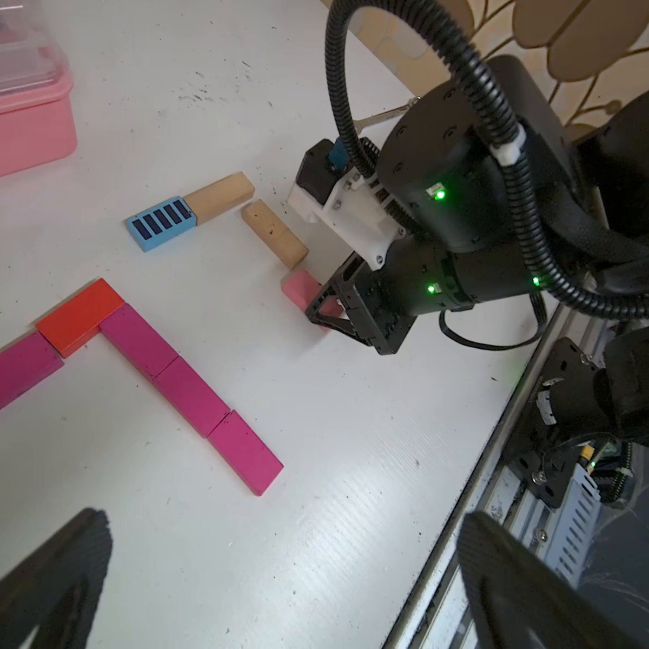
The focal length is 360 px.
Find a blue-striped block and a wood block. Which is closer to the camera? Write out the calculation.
Blue-striped block: at (161, 223), depth ≈ 33.6 cm
Wood block: at (218, 193), depth ≈ 37.2 cm
Compare the depths: 33.6 < 37.2
Closer to the camera: blue-striped block
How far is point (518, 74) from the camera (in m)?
0.163
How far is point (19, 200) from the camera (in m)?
0.314
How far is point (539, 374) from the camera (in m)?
0.423
